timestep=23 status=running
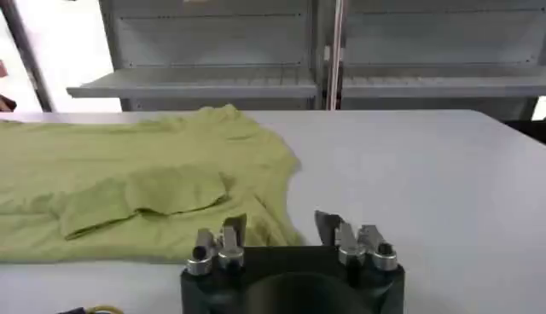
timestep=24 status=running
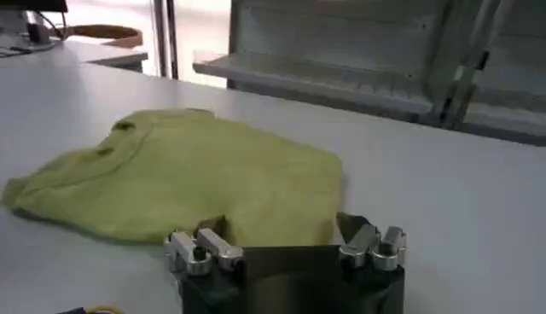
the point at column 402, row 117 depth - 1256 mm
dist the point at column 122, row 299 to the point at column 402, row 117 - 1297 mm
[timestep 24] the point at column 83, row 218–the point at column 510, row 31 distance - 1407 mm
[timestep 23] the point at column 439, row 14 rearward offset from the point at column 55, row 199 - 878 mm
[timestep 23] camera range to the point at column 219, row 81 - 1068 mm
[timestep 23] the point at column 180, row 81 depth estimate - 1072 mm
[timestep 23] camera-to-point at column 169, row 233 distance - 243 mm
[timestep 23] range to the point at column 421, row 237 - 237 mm
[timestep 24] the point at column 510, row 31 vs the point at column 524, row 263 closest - The point at column 524, row 263
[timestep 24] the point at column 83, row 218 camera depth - 225 mm
